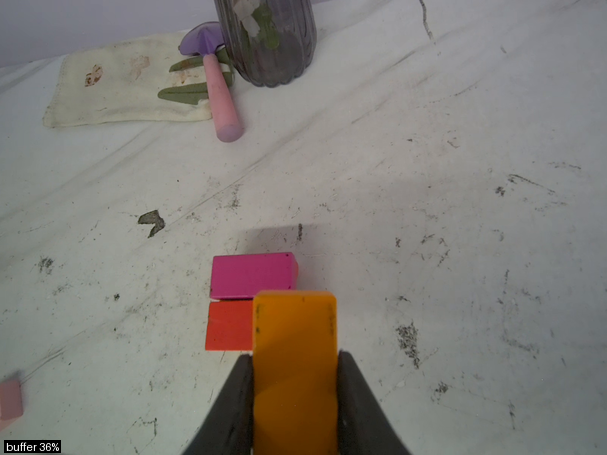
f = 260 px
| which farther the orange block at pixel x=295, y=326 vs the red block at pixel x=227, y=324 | red block |
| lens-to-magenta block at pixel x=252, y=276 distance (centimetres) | 18 |
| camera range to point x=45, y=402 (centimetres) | 21 |
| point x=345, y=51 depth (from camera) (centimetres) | 29 |
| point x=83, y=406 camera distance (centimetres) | 21 |
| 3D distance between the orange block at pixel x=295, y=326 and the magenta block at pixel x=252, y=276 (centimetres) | 10 |
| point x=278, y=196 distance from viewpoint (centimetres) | 25 |
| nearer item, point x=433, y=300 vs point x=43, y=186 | point x=433, y=300 |
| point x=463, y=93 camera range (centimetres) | 26 |
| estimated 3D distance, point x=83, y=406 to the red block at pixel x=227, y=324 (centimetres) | 16 |
